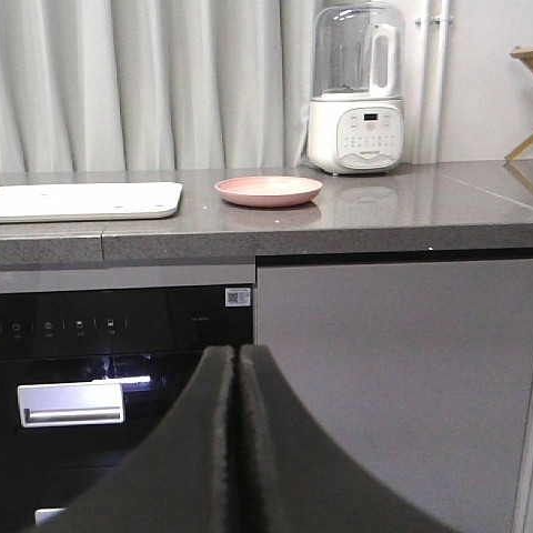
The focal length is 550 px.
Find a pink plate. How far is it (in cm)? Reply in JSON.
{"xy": [271, 185], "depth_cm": 108.1}
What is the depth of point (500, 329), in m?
0.883
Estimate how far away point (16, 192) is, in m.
1.088
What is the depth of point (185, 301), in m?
0.846
